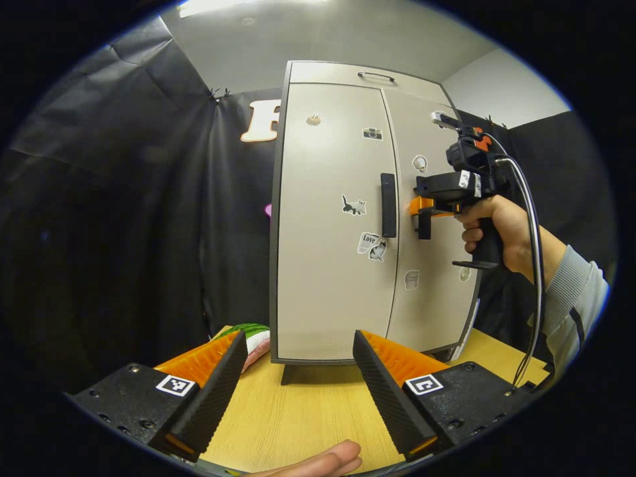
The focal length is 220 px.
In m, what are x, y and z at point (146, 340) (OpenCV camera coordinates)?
(-0.506, 0.353, 0.408)

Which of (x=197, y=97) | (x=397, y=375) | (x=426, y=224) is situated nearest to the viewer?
(x=397, y=375)

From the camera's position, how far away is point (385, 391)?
0.235ft

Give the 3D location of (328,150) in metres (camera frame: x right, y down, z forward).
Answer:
(0.025, -0.211, 0.412)

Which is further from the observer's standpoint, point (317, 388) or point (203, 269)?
point (203, 269)

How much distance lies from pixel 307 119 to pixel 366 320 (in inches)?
20.62

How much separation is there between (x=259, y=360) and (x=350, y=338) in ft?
1.138

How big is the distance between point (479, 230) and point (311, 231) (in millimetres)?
306

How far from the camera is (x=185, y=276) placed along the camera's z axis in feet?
2.249

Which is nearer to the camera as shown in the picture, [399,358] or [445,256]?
[399,358]

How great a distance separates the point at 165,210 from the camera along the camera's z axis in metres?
0.569

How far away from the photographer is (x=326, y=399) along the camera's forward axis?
394 millimetres

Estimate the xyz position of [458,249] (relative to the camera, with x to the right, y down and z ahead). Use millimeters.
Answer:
(340, 28, 429)

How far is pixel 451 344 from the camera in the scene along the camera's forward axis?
0.435 meters

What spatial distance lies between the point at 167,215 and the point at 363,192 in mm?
619

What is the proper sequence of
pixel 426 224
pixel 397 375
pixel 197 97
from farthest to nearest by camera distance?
pixel 197 97 > pixel 426 224 > pixel 397 375

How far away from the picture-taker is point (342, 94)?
0.419 m

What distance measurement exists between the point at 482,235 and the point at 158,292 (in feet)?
2.719

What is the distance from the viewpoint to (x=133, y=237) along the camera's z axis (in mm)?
415

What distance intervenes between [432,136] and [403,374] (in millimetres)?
567

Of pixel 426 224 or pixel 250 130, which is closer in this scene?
pixel 426 224

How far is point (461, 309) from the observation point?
1.421 feet

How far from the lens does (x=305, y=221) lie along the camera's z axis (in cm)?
41.1
